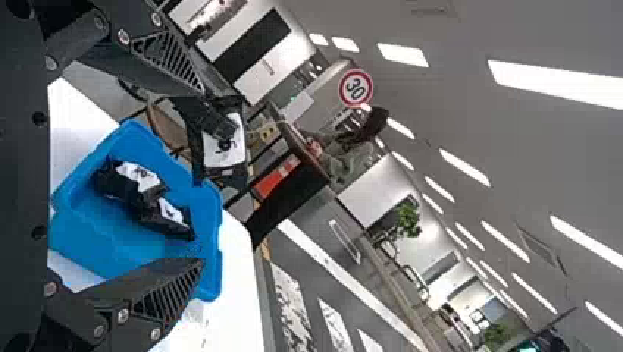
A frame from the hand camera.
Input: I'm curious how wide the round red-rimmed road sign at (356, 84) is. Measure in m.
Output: Best guess: 0.41 m.
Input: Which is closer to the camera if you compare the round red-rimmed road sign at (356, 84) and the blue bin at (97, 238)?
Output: That's the blue bin.
